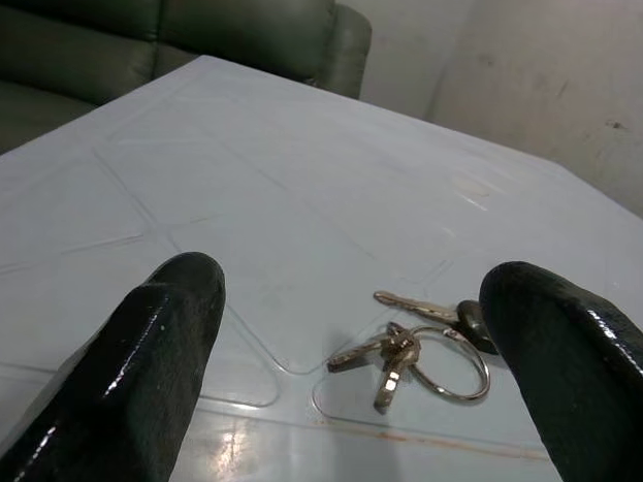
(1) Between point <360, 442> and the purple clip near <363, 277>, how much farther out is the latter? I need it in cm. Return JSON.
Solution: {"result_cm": null}
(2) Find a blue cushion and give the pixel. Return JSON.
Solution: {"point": null}
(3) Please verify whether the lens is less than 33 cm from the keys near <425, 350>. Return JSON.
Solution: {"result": true}
